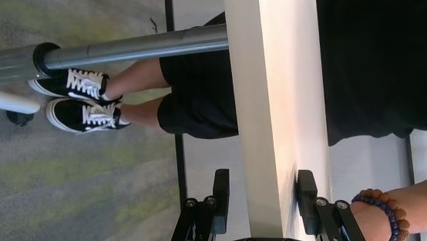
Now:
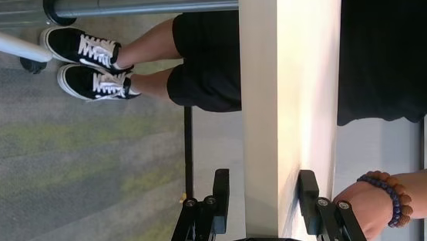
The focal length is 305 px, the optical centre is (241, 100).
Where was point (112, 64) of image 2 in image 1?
[101, 95]
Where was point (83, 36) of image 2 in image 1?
[71, 70]
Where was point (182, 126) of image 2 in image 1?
[173, 151]
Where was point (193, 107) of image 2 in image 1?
[184, 135]
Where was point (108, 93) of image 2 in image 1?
[98, 124]
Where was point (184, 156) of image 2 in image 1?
[178, 182]
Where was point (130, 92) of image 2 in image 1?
[120, 122]
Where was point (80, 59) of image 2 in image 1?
[69, 93]
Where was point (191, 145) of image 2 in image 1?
[184, 170]
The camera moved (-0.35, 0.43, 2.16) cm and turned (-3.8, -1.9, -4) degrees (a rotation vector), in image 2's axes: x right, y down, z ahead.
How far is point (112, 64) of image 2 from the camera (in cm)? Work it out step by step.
Match in image 1: (101, 95)
Lens distortion: small
Without the rotation = (101, 95) rotated by (3.8, 1.9, 4) degrees = (114, 66)
Shift in x = 114 - 112 = 2 px, too small to triangulate
Depth ≈ 96.0 cm
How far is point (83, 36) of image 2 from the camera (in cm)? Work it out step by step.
Match in image 1: (71, 70)
Lens distortion: small
Without the rotation = (71, 70) rotated by (3.8, 1.9, 4) degrees = (86, 39)
Shift in x = 86 - 83 = 3 px, too small to triangulate
Depth ≈ 90.6 cm
